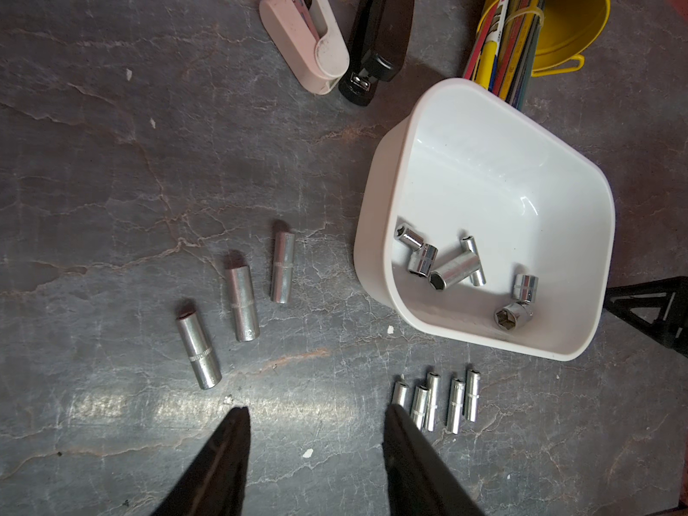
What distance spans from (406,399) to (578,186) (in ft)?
0.814

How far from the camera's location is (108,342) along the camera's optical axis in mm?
167

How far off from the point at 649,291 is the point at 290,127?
415 millimetres

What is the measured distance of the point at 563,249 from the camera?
318mm

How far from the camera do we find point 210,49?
7.44 inches

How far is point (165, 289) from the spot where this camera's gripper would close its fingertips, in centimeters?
14.2

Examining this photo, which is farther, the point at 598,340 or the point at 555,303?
the point at 598,340

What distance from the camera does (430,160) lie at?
274 mm

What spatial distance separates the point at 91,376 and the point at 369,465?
0.739 ft

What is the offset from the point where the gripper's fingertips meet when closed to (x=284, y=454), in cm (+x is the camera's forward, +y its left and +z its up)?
(12.8, 3.8, -9.4)

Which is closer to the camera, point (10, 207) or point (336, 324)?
point (10, 207)

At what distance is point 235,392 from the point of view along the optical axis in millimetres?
204

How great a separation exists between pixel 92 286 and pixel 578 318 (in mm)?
402

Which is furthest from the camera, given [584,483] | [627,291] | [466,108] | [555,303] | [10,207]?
[584,483]

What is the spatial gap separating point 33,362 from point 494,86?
39.8 centimetres

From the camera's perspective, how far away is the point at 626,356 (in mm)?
453

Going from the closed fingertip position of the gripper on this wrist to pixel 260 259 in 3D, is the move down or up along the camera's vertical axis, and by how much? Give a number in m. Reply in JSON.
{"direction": "up", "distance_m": 0.049}

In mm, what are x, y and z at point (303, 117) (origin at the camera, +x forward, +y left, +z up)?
(221, 32, 102)

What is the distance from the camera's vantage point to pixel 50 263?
0.501 ft

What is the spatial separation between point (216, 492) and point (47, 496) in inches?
7.53

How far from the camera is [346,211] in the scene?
241mm

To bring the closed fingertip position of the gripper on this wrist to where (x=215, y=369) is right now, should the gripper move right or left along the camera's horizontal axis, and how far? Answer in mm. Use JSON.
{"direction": "left", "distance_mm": 77}

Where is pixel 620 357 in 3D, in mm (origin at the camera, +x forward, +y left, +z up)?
(447, -384, -130)

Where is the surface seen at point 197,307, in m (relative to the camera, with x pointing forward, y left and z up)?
(0.191, 0.102, -0.032)

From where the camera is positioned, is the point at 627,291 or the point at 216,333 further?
the point at 627,291

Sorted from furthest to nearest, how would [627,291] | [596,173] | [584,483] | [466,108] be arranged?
[584,483] > [627,291] > [596,173] > [466,108]

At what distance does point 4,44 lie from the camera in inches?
5.52
